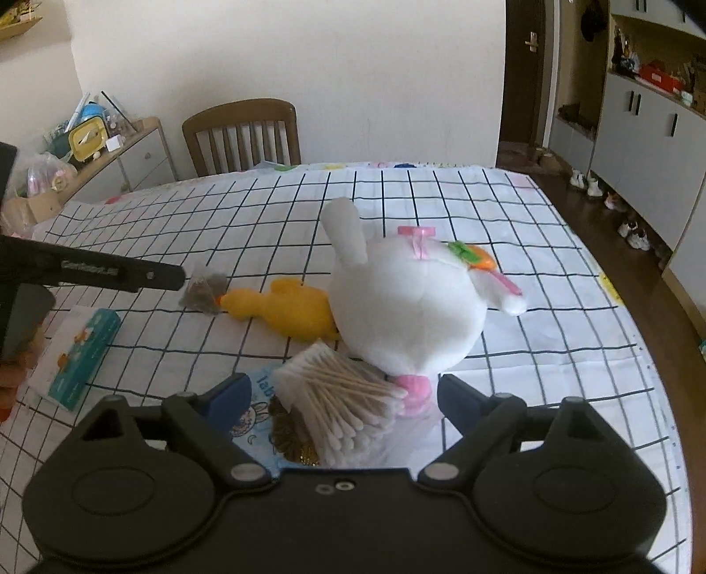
Which object lies further away from the lens, the surface at (330, 438) or the surface at (554, 69)?
the surface at (554, 69)
what depth is the surface at (230, 262) at
33.5 cm
Tell me the distance from the viewpoint to the surface at (123, 498).
4.1 cm
Estimate depth: the surface at (288, 195).
42.4 cm
